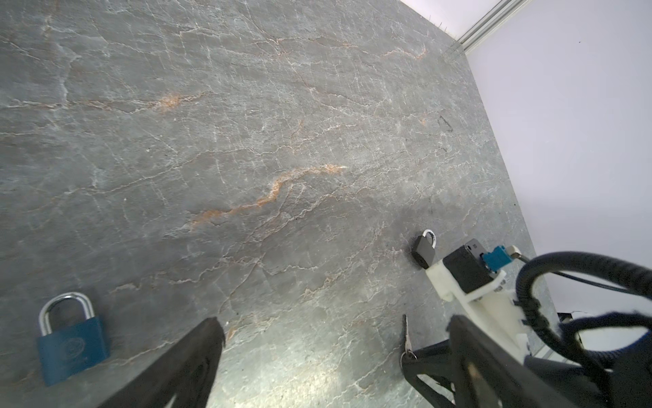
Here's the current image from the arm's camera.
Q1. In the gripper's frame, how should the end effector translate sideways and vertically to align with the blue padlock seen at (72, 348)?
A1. Left: 143 millimetres, down: 38 millimetres.

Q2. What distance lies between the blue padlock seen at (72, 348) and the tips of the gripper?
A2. 149 millimetres.

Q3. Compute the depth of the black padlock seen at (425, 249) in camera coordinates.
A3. 303 millimetres.

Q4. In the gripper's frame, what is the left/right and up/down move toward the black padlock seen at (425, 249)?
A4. Right: 129 millimetres, down: 101 millimetres.

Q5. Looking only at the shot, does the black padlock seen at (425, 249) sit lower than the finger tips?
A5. No.

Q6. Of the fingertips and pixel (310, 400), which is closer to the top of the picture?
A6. The fingertips.

